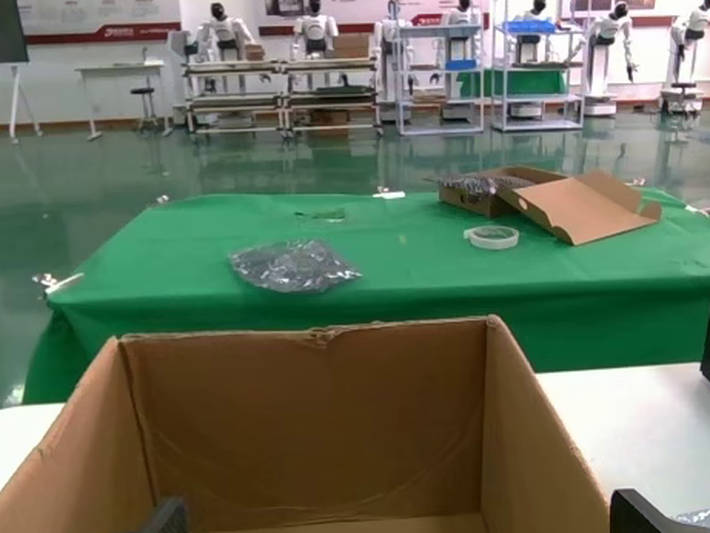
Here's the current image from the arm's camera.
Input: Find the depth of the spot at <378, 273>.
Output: Around 37.2 in.
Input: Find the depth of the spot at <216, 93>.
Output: Around 258.0 in.
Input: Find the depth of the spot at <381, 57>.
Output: Around 251.4 in.
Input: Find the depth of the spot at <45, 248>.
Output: Around 143.3 in.
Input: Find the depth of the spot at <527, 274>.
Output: Around 36.0 in.
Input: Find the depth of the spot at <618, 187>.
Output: Around 47.3 in.
